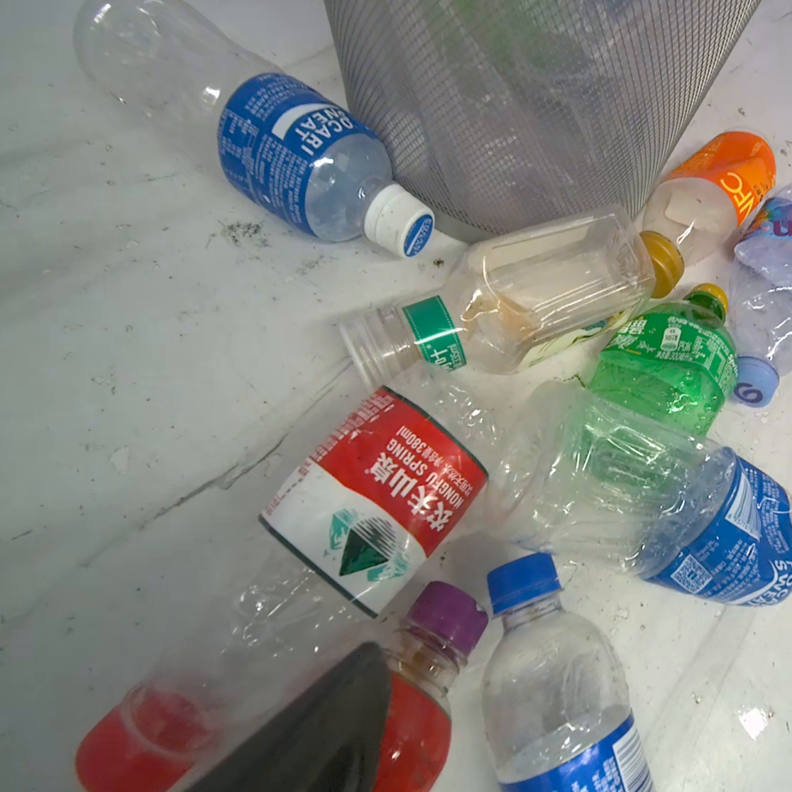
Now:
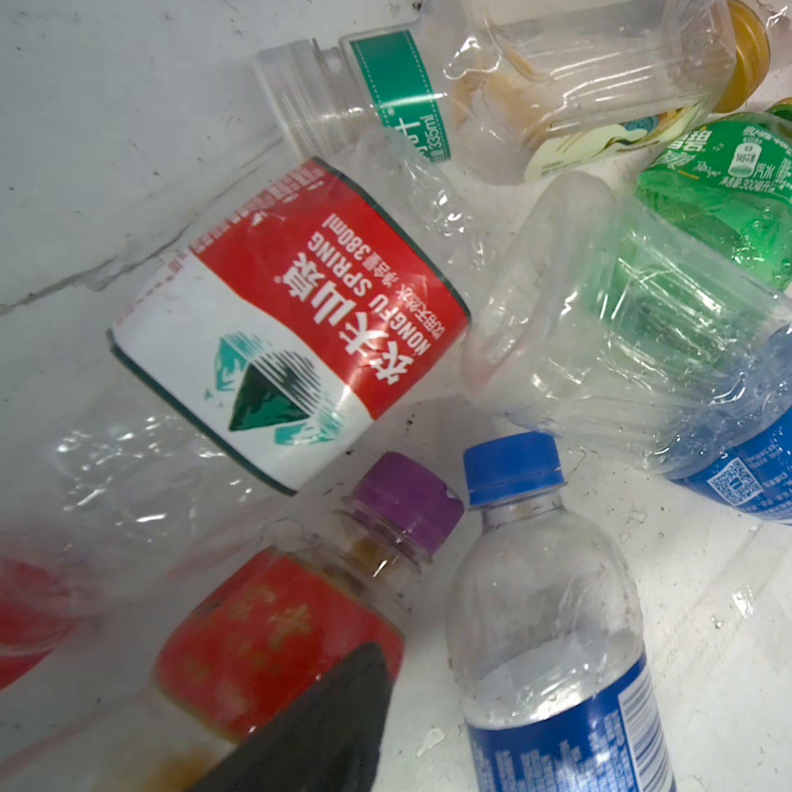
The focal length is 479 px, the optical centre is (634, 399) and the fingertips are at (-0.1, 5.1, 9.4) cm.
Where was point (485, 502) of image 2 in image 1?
[504, 610]
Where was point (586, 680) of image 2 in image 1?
[587, 734]
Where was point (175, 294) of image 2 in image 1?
[305, 489]
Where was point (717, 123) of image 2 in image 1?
[650, 314]
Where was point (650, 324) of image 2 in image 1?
[611, 466]
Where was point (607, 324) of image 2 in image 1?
[582, 471]
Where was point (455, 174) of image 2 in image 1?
[468, 373]
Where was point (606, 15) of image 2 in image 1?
[565, 263]
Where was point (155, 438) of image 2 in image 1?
[295, 586]
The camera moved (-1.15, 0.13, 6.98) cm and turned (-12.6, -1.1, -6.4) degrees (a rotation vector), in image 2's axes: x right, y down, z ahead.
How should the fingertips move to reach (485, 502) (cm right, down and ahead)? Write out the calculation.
Match in image 1: (504, 610)
Lens distortion: small, but non-square pixels can throw off triangulation
Depth ~ 14.9 cm
Right of the camera ~ -4.7 cm
Down from the camera ~ 3.0 cm
Offset = (right, down, depth) - fingertips = (-4.7, 3.0, 14.9) - (-0.1, 5.1, 9.4) = (-4.6, -2.1, 5.5) cm
Between the fingers? no
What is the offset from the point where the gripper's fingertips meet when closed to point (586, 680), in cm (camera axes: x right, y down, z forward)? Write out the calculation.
Match in image 1: (587, 734)
Lens distortion: small, but non-square pixels can throw off triangulation
Depth ~ 13.0 cm
Right of the camera ~ -1.3 cm
Down from the camera ~ 7.1 cm
Offset = (right, down, depth) - fingertips = (-1.3, 7.1, 13.0) - (-0.1, 5.1, 9.4) = (-1.2, 2.0, 3.6) cm
Between the fingers? no
